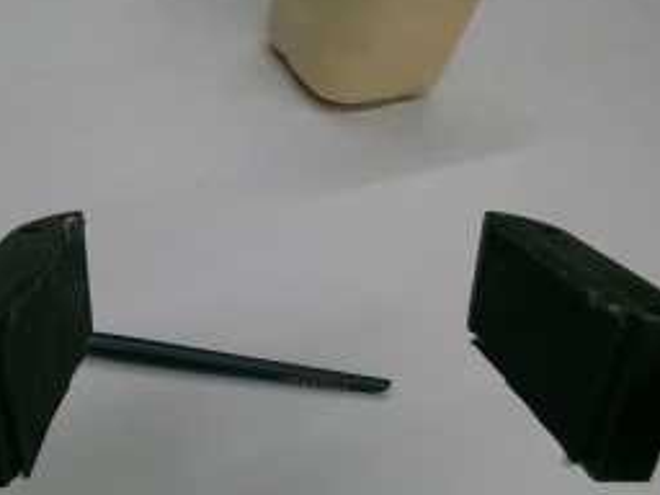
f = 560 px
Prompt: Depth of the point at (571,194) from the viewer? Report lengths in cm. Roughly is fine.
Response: 31cm

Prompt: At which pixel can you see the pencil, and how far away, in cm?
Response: (241,364), 19cm

